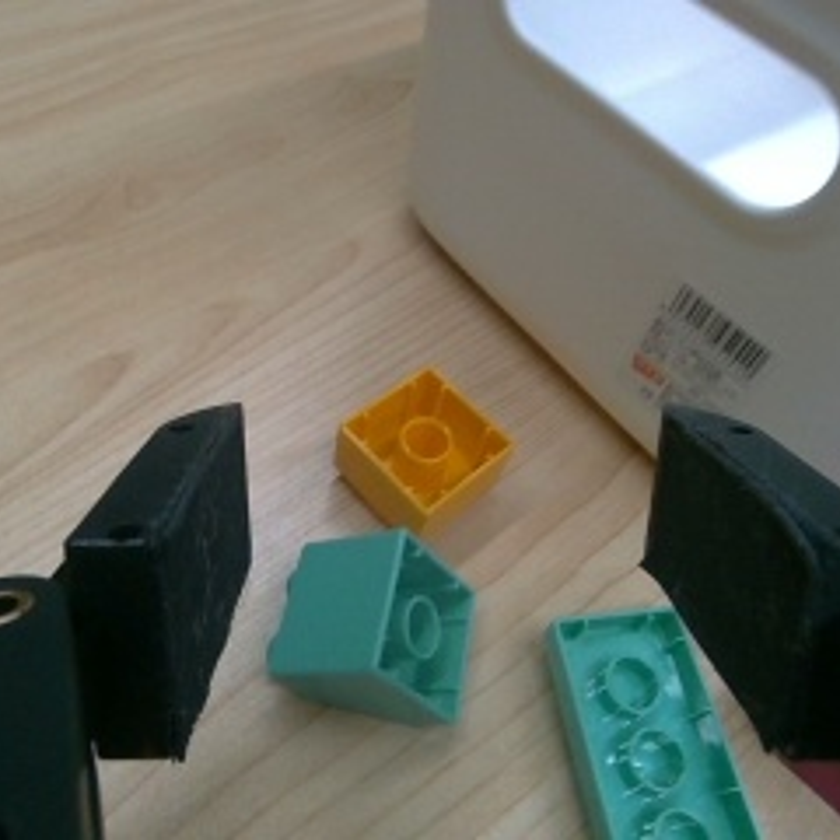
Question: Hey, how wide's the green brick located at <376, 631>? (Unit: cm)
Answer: Approximately 4.2 centimetres

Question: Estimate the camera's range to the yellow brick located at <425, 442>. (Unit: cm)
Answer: Approximately 19.1 centimetres

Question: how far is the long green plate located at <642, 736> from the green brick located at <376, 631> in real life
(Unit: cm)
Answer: Approximately 6.6 centimetres

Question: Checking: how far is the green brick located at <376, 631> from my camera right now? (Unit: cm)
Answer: Approximately 14.8 centimetres

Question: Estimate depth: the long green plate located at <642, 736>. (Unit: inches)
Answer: Approximately 6.5 inches

